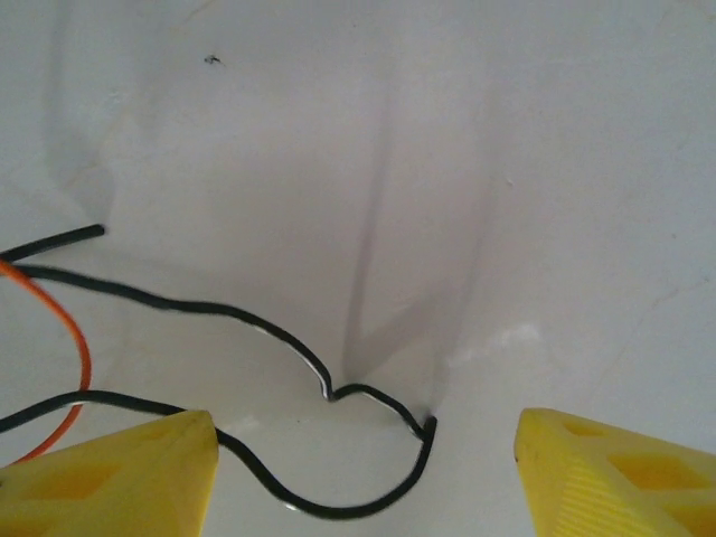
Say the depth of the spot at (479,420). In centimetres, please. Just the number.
13
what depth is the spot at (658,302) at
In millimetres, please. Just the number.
136
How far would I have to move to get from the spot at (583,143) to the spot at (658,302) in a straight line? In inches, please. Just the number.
2
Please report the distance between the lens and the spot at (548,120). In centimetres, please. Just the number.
12
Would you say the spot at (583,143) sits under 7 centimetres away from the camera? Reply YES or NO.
NO
